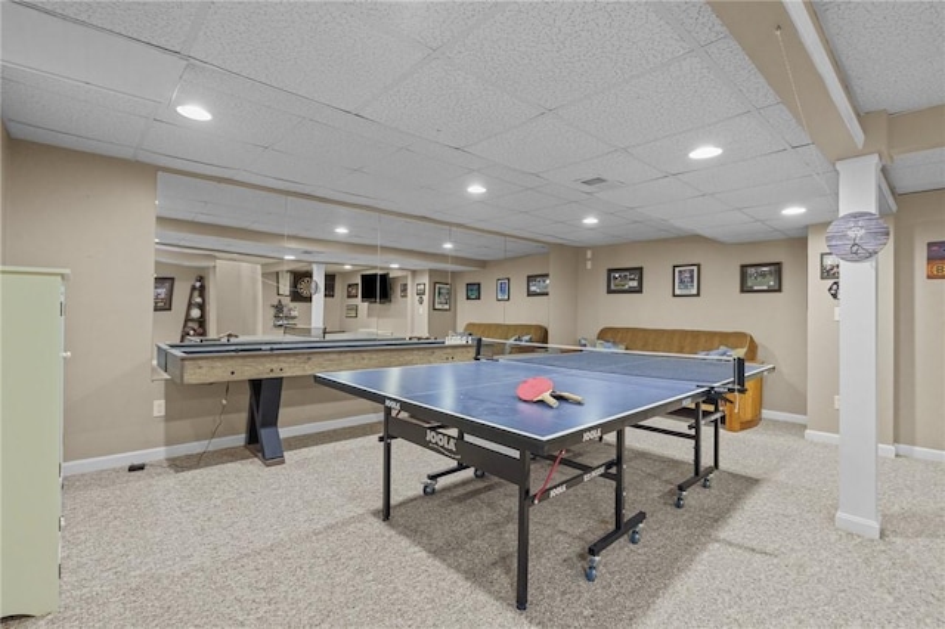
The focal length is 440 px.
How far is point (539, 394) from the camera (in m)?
2.098
